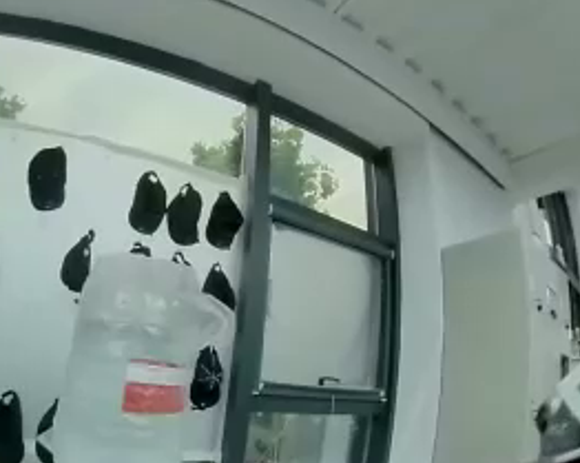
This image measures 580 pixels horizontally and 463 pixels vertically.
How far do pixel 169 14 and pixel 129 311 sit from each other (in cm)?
143.1

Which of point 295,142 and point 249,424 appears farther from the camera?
point 295,142

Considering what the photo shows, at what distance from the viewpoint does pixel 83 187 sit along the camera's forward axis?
3.664ft

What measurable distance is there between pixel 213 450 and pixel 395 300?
1240mm

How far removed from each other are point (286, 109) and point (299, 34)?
0.415 metres

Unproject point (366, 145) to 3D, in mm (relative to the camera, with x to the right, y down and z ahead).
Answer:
(490, -548, 2259)

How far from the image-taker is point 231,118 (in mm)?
1696

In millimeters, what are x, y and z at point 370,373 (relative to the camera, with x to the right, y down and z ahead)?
(450, 709, 1697)

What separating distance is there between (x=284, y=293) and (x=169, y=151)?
80.2 cm

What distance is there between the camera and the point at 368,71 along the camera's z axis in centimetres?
184.6

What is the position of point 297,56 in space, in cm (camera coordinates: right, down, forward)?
(7.3, -86.1, 168.2)

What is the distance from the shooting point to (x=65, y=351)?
2.924 feet

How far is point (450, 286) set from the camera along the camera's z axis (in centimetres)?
169.5

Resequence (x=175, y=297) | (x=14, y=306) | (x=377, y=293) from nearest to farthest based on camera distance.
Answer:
(x=175, y=297) → (x=14, y=306) → (x=377, y=293)

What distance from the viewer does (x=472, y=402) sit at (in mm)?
1381

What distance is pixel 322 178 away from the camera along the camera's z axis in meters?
1.938

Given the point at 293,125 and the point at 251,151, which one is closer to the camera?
the point at 251,151

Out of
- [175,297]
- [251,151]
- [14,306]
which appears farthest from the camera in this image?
[251,151]

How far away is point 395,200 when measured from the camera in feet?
7.003

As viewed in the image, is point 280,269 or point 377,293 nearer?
point 280,269

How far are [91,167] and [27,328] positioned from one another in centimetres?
67.6

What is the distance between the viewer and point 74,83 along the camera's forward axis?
125.4 cm

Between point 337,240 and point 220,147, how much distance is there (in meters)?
0.730
